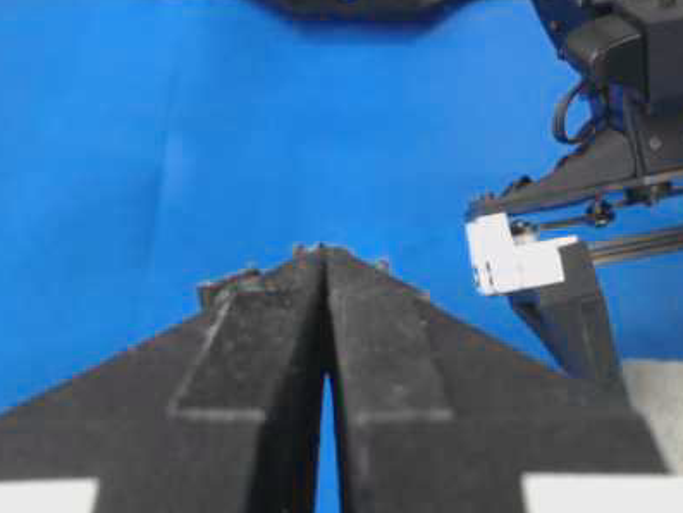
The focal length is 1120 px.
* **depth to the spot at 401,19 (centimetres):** 74
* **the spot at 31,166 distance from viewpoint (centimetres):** 60
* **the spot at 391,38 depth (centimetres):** 72
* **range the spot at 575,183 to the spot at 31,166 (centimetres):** 33
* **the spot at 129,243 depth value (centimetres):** 56
